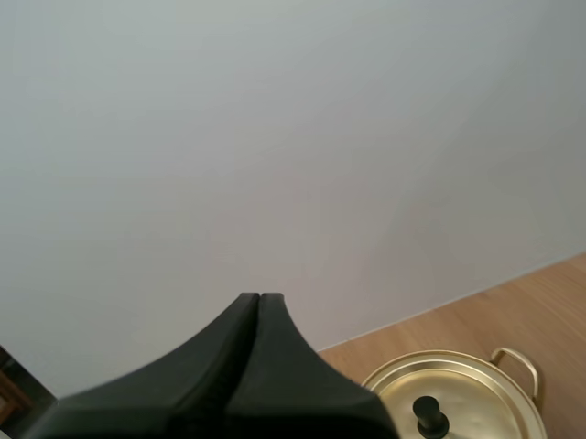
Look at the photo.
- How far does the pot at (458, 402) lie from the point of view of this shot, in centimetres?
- Maybe 32.1 cm.
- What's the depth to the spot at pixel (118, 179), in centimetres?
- 42.2 cm, roughly.
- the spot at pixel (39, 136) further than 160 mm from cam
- Yes
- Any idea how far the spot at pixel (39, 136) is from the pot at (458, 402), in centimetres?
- They're about 51.3 cm apart.
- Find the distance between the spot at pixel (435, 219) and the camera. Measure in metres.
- Maybe 0.481 m.
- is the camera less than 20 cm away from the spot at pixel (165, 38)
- No
